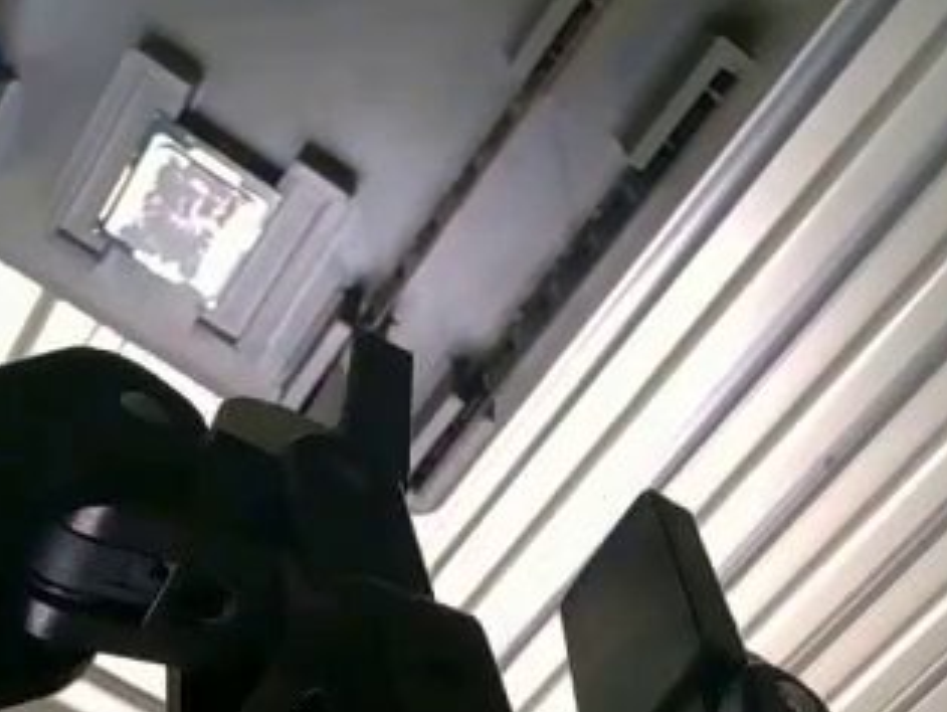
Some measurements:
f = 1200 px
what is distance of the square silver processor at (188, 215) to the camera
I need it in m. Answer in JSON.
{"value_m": 0.304}
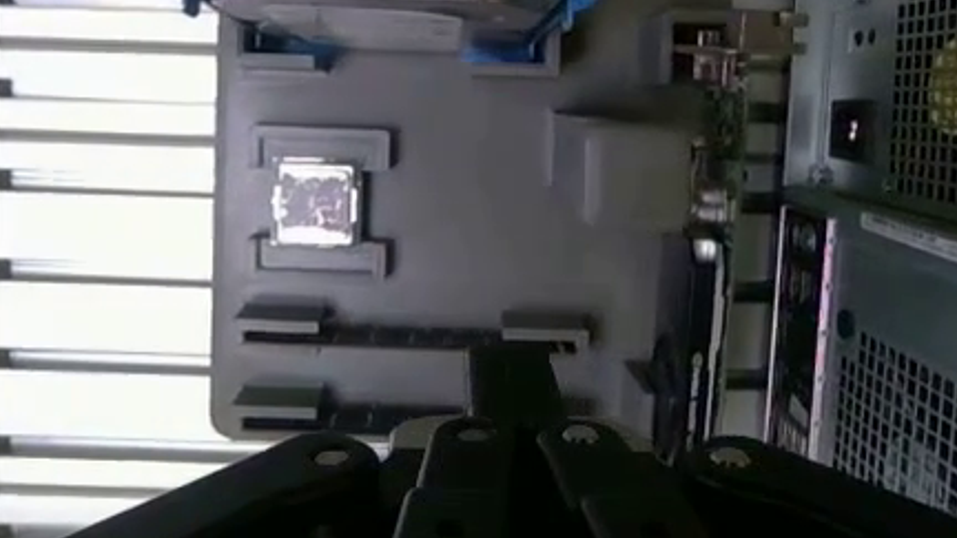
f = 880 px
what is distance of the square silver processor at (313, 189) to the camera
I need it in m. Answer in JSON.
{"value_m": 0.357}
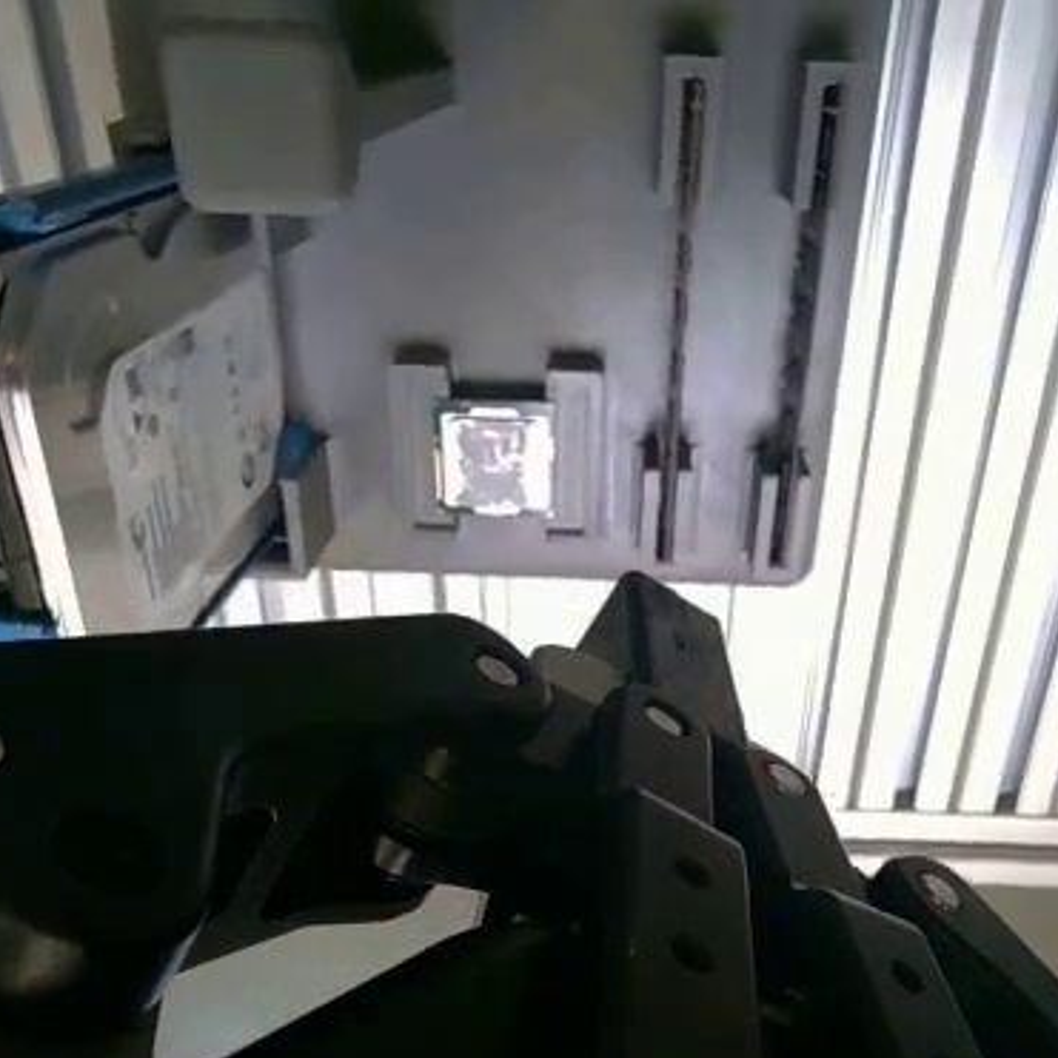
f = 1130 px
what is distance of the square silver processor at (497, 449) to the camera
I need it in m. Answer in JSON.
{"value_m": 0.344}
